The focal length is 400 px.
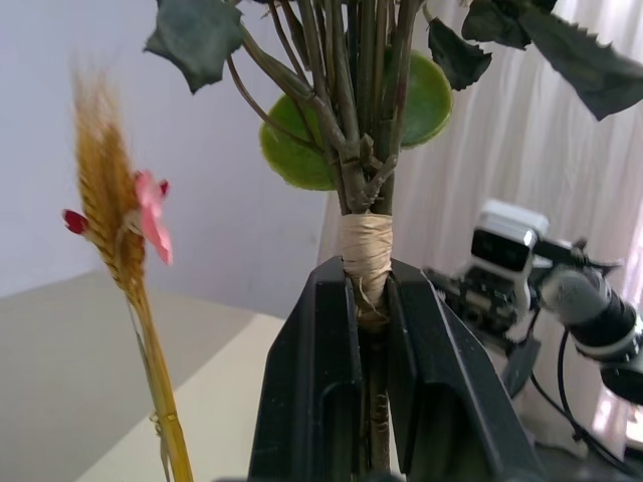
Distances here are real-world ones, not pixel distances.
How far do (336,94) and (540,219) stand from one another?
0.228 metres

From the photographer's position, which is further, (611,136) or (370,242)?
(611,136)

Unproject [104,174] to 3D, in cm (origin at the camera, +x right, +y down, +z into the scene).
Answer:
(-10.8, -3.4, 19.5)

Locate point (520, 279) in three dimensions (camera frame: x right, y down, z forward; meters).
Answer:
(0.138, 0.025, 0.271)

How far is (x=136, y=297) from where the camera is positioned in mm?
206

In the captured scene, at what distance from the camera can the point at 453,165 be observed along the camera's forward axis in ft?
4.024

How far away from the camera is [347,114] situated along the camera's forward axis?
0.270 ft

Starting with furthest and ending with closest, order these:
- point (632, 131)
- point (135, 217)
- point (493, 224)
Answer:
1. point (632, 131)
2. point (493, 224)
3. point (135, 217)

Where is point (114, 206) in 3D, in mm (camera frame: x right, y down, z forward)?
(-103, -18, 196)

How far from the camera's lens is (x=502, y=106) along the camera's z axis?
1.163 m

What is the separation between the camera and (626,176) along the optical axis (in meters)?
1.051

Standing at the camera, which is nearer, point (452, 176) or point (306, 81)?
point (306, 81)

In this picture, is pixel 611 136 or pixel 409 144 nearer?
pixel 409 144

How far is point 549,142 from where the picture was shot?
1.119 metres

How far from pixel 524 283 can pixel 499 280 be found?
16 mm

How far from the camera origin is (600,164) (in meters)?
1.073

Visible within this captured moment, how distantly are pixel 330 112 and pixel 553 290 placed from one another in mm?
316

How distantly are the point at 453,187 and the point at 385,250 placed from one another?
4.034 ft

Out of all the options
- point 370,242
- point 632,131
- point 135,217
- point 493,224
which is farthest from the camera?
point 632,131

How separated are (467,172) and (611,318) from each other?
3.051 ft

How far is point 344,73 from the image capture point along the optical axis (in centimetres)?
8.2

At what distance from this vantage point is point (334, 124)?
0.083 meters
